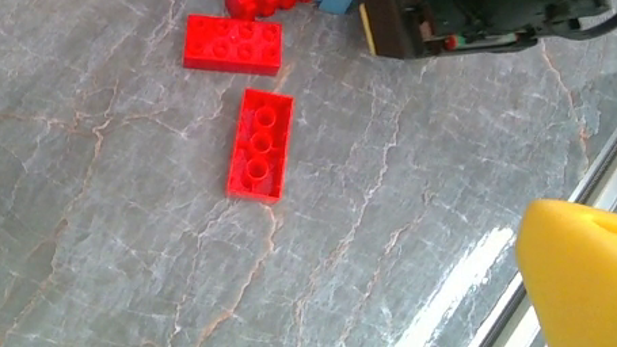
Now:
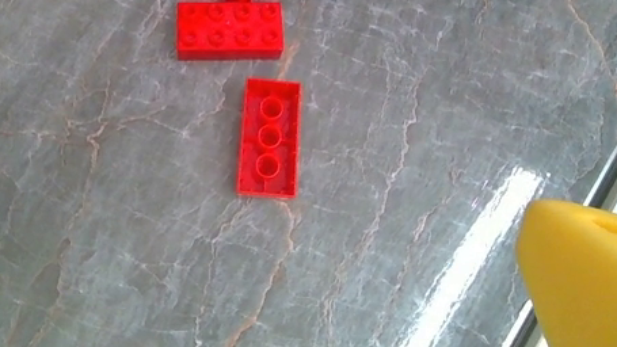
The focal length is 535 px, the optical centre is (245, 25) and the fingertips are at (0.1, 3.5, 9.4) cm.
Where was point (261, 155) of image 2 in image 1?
[252, 159]
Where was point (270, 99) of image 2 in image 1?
[265, 109]
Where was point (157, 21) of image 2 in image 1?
[167, 30]
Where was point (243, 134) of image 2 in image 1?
[237, 139]
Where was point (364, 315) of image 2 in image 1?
[333, 318]
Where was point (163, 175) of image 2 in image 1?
[159, 170]
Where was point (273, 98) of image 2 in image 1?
[267, 108]
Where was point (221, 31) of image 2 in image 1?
[226, 45]
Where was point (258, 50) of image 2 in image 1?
[257, 65]
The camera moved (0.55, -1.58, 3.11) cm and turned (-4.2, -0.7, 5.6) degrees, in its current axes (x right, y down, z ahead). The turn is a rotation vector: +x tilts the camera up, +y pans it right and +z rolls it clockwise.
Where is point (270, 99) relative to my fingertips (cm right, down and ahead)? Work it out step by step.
Same point in image 1: (265, 109)
Lens distortion: small
With the camera's turn undone = (265, 109) rotated by (4.2, 0.7, -5.6) degrees = (277, 67)
Disparity in y = 67 - 99 = -32 px
Pixels from centre = 67 - 25 = 42 px
Depth = (focal length · move down - pixels from centre · move ahead) / disparity = (535 · (-1.58) - 42 · 3.11) / (-32) = (-845.3 - 130.62) / (-32) = -975.92 / (-32) = 30.5 cm
Right of the camera = (x - centre x) · depth / focal length = (270 - 245) · 30.5 / 535 = 1.4 cm
Down from the camera = (y - centre y) · depth / focal length = (99 - 25) · 30.5 / 535 = 4.2 cm
From the fingertips = (right, down, depth) - fingertips = (1.4, 4.2, 30.5) - (0.1, 3.5, 9.4) = (1.3, 0.7, 21.1) cm
Between the fingers? no
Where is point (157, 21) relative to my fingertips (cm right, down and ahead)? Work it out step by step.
Same point in image 1: (167, 30)
Lens distortion: small
With the camera's turn undone = (167, 30) rotated by (4.2, 0.7, -5.6) degrees = (172, -2)
Disparity in y = -2 - 21 = -23 px
Pixels from centre = -2 - 25 = -27 px
Depth = (focal length · move down - pixels from centre · move ahead) / disparity = (535 · (-1.58) - (-27) · 3.11) / (-23) = (-845.3 - (-83.97)) / (-23) = -761.33 / (-23) = 33.1 cm
Right of the camera = (x - centre x) · depth / focal length = (157 - 245) · 33.1 / 535 = -5.4 cm
Down from the camera = (y - centre y) · depth / focal length = (21 - 25) · 33.1 / 535 = -0.2 cm
From the fingertips = (right, down, depth) - fingertips = (-5.4, -0.2, 33.1) - (0.1, 3.5, 9.4) = (-5.5, -3.7, 23.7) cm
Between the fingers? no
